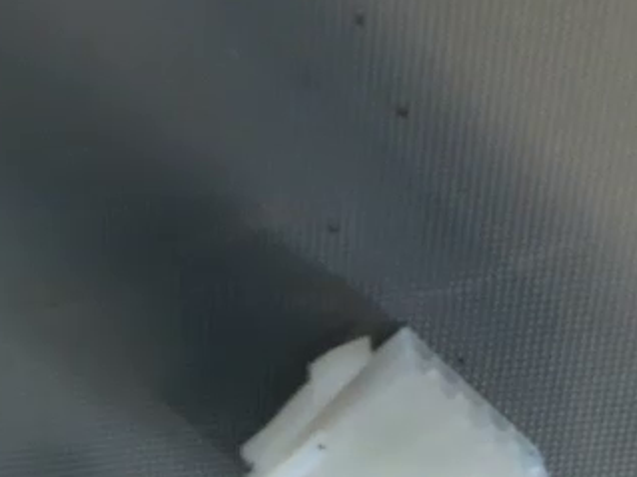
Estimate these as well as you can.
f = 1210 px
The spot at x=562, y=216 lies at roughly 0.128m from the camera.
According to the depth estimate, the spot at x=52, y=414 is 0.135m from the camera.
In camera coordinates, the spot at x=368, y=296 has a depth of 0.130m.
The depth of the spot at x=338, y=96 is 0.122m.
